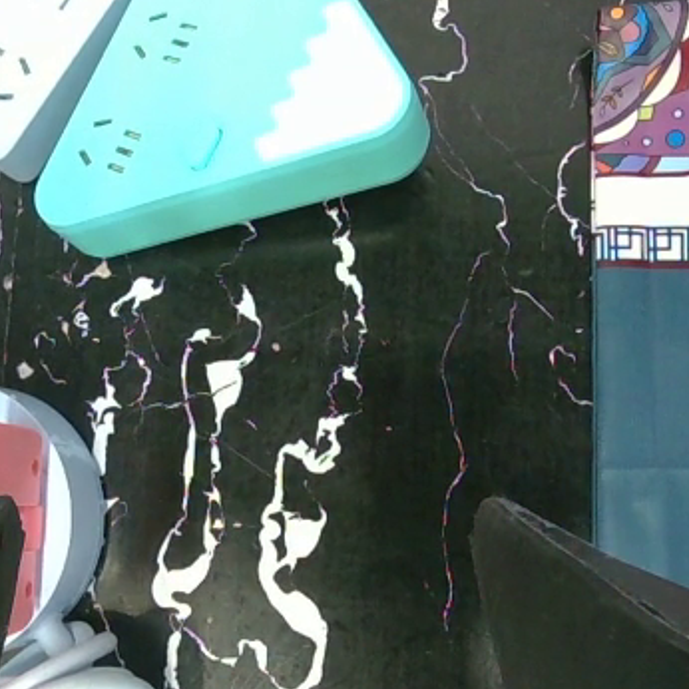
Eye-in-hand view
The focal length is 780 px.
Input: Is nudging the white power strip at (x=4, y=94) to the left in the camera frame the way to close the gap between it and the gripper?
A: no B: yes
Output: A: no
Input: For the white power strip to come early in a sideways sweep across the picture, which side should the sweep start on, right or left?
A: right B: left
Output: B: left
